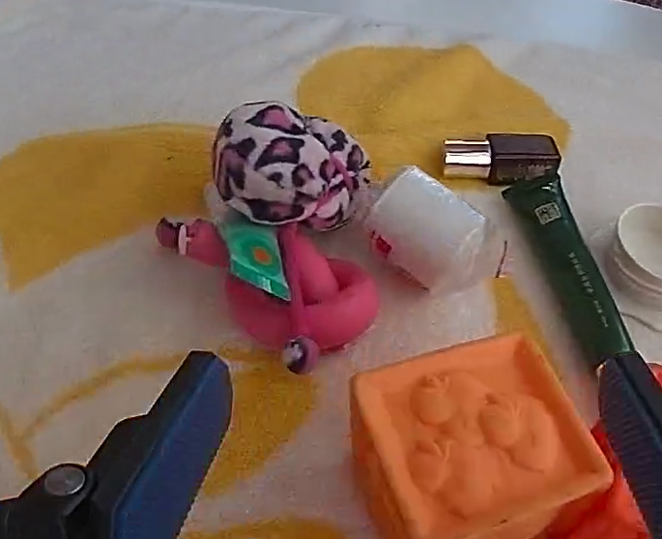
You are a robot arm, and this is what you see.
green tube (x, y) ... (x=573, y=272)
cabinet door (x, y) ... cabinet door not found
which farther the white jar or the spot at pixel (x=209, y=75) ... the spot at pixel (x=209, y=75)
